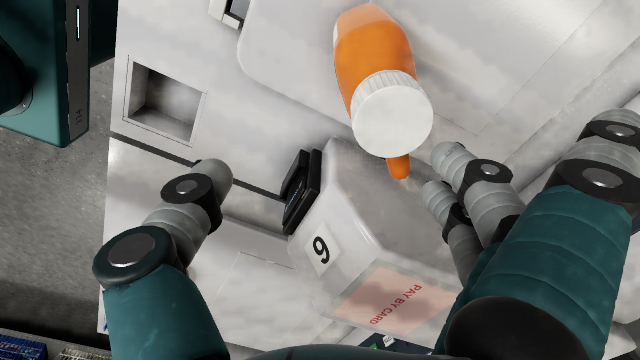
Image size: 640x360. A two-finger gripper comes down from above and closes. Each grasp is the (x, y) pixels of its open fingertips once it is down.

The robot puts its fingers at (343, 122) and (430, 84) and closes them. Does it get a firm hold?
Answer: Yes

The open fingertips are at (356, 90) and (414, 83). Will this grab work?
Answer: No

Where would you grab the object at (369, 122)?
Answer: [[332, 111], [433, 67]]

